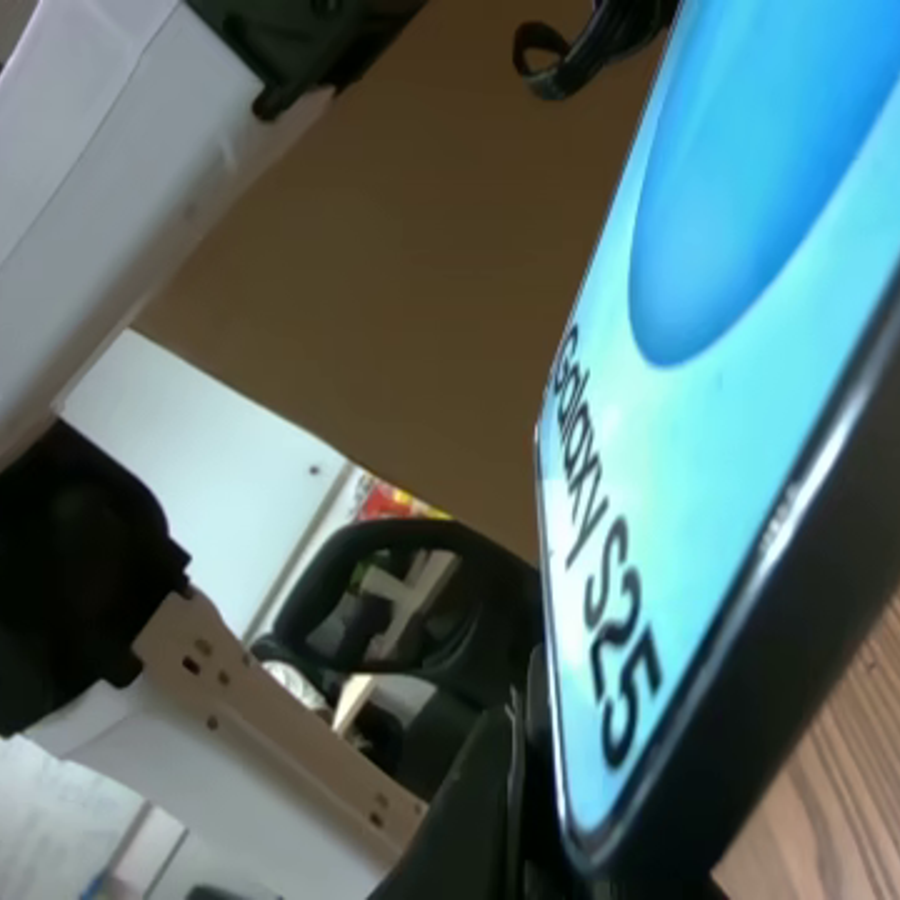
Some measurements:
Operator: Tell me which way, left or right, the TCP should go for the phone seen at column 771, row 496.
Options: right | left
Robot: right
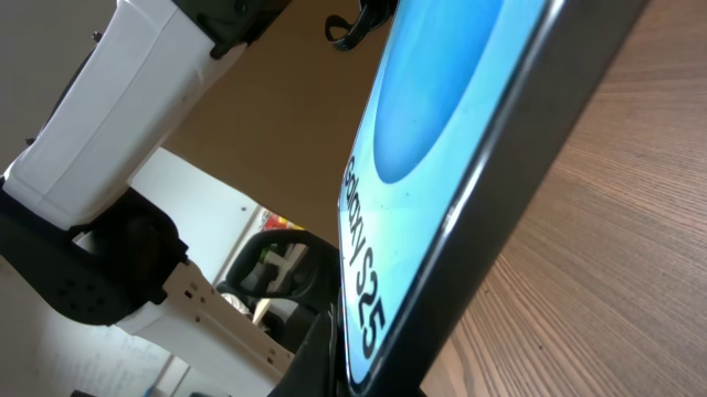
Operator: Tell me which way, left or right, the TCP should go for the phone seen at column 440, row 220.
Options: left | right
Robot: right
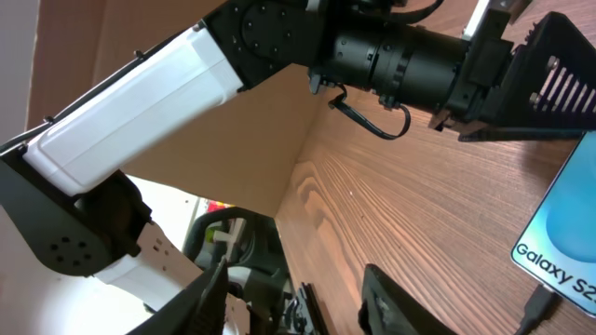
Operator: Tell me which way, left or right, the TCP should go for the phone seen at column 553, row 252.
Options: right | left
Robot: right
